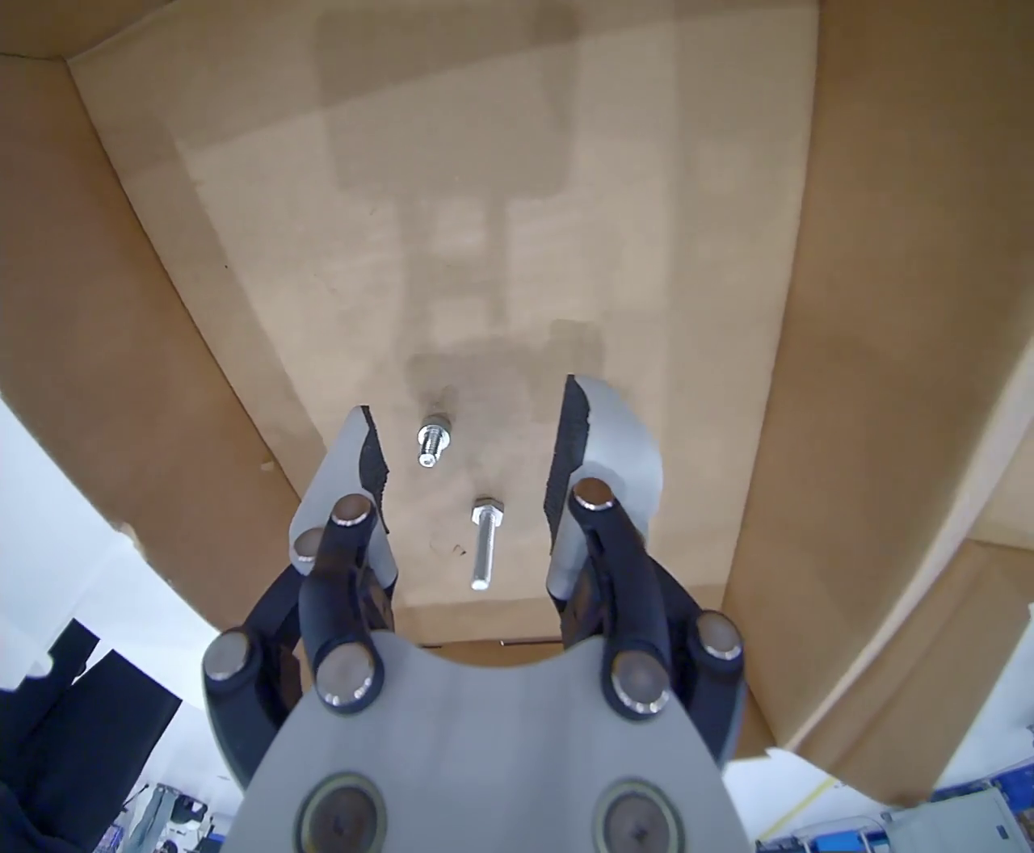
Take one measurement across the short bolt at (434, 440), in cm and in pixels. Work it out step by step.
Actual span ≈ 2.1 cm
Opposite edges: (434, 413), (434, 466)
Span in the image = 466 − 413 = 53 px
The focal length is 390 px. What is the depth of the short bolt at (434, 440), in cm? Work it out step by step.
Distance = focal length × actual span / span in the image = 390 × 2.1 / 53 = 15.5 cm
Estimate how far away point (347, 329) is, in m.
0.138
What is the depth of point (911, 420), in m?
0.087
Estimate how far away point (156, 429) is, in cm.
12.1
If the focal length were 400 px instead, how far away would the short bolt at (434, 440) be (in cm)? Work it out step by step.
Distance = focal length × actual span / span in the image = 400 × 2.1 / 53 = 15.8 cm
